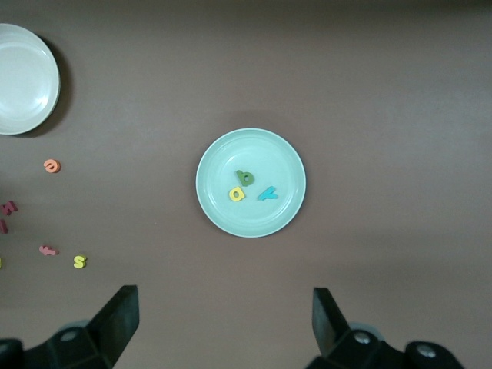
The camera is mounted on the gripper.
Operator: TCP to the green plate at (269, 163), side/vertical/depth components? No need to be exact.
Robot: 5 centimetres to the right, 6 centimetres up and 40 centimetres forward
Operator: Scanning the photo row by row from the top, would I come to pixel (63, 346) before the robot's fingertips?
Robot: no
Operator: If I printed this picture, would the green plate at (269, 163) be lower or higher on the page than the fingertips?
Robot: higher
